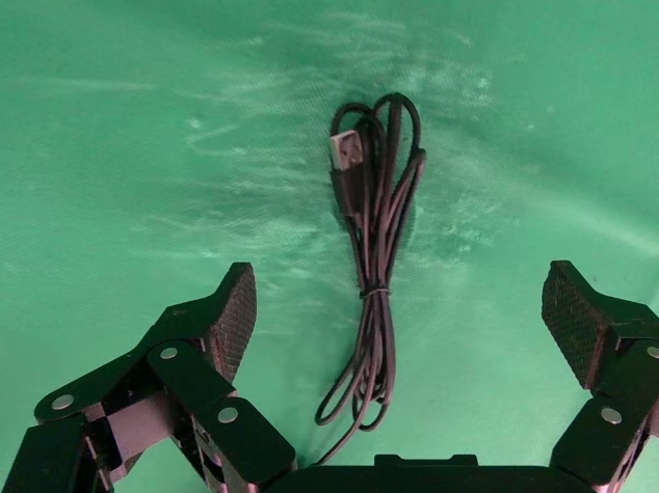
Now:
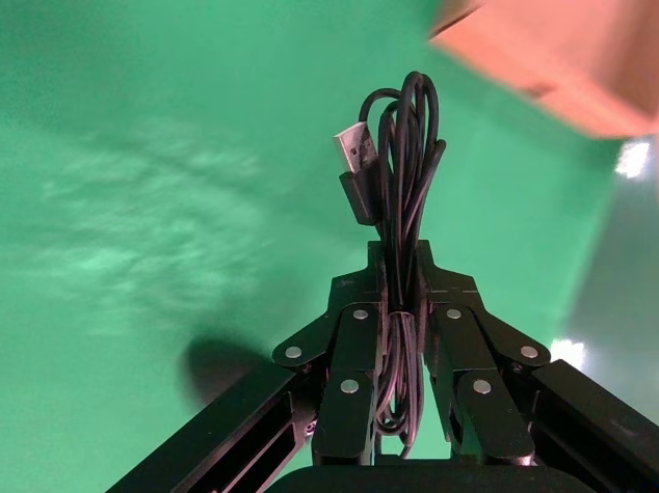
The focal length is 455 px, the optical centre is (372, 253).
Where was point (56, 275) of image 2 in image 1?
[211, 265]
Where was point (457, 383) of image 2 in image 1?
on the gripper
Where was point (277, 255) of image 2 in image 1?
[503, 226]
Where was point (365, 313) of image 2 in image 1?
on the gripper
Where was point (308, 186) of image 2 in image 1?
[560, 119]
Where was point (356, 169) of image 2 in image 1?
moved
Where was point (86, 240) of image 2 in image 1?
[249, 213]
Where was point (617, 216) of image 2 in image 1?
out of view
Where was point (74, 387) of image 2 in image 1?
hidden
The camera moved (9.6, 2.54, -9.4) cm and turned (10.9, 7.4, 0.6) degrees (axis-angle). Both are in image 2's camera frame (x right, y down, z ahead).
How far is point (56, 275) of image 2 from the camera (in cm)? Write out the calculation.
In image 1: (211, 265)
Lens distortion: small
Without the rotation = (211, 265) rotated by (-10.9, -7.4, -0.6) degrees = (137, 359)
Parallax in y = 359 - 275 = 84 px
Pixels from centre = 359 - 253 = 106 px
Depth = (focal length * move down - pixels from centre * move ahead) / parallax = (455 * 2.54 - 106 * (-9.4)) / 84 = (1155.7 - (-996.4)) / 84 = 2152.1 / 84 = 25.6 cm
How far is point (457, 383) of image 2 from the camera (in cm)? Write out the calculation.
In image 1: it moves with the camera, so can't triangulate
Estimated depth: about 8.9 cm
